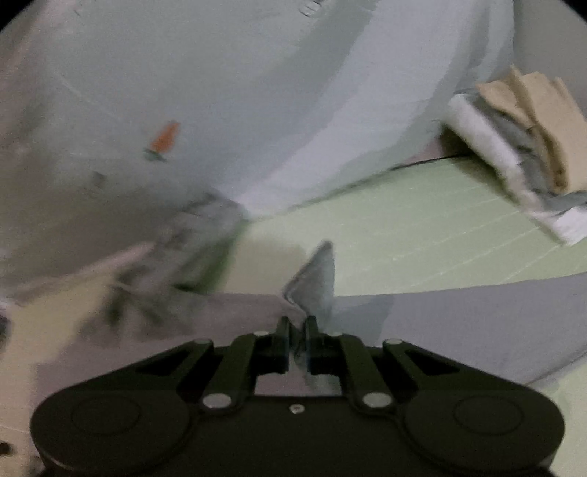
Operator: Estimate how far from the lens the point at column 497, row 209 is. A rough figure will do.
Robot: 34 cm, roughly.
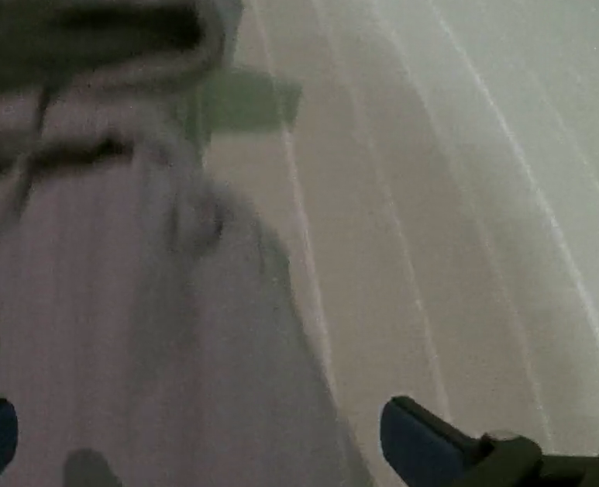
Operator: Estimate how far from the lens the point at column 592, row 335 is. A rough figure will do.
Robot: 22 cm, roughly.
